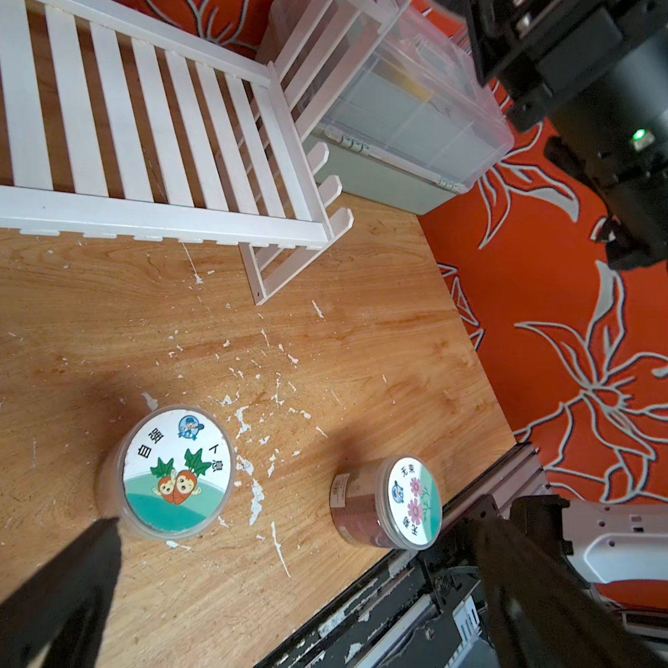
Q1. Which would be closer to the fingertips, the carrot-lid container at (177, 471) or the flower-lid container at (411, 500)?
A1. the carrot-lid container

